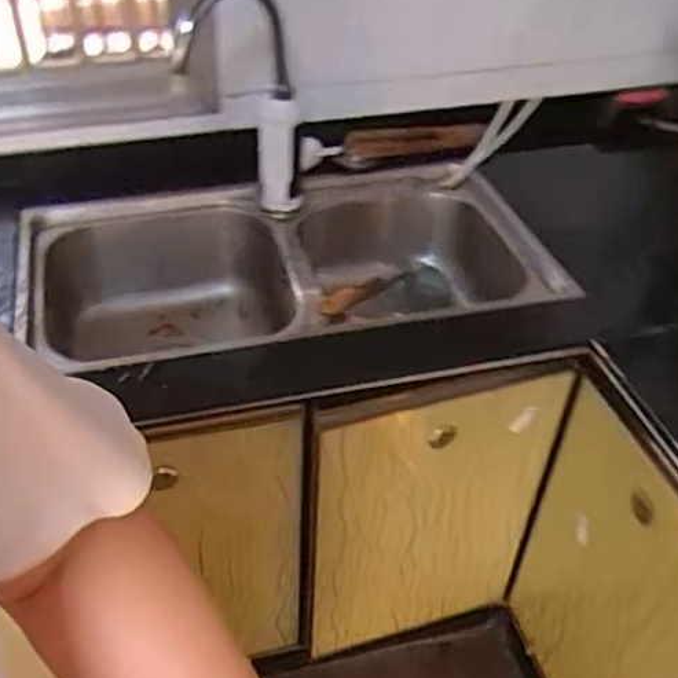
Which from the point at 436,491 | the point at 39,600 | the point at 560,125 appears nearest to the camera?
the point at 39,600

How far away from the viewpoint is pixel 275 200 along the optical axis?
129.1cm

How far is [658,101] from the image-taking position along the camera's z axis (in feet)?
4.818

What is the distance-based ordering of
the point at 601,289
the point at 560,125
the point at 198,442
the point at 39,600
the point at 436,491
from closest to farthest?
the point at 39,600 → the point at 198,442 → the point at 436,491 → the point at 601,289 → the point at 560,125

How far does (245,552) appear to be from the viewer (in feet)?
3.665

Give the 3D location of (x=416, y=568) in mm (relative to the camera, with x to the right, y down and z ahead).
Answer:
(122, 366, 1276)

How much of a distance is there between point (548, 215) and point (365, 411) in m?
0.547

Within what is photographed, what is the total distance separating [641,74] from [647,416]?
0.808 metres

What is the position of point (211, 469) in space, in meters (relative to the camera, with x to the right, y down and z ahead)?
(-0.173, 0.176, 1.058)

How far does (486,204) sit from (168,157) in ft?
1.757

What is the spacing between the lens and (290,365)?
977mm

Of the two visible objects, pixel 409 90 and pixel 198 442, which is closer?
pixel 198 442

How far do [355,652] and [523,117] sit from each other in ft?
3.492

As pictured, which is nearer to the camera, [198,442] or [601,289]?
[198,442]

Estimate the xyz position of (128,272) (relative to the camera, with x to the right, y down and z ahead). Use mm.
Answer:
(-361, -113, 1331)

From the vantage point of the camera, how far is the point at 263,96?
3.887 feet

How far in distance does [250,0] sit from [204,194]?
30.7 cm

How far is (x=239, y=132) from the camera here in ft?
4.130

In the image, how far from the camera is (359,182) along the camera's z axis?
52.27 inches

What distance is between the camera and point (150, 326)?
4.314 ft

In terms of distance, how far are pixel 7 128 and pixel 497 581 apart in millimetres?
1120

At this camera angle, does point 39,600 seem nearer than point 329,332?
Yes

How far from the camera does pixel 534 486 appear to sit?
4.160ft
